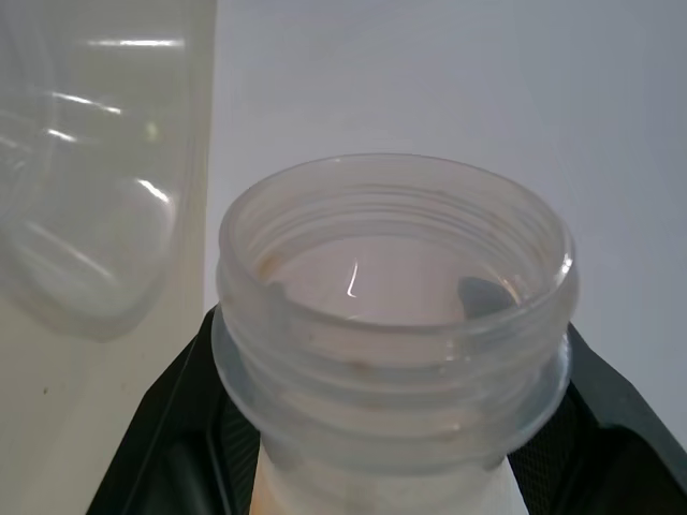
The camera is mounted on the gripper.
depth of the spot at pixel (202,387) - 6.4 centimeters.
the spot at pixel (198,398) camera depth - 6.3 centimeters.
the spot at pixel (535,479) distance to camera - 7.0 centimeters.
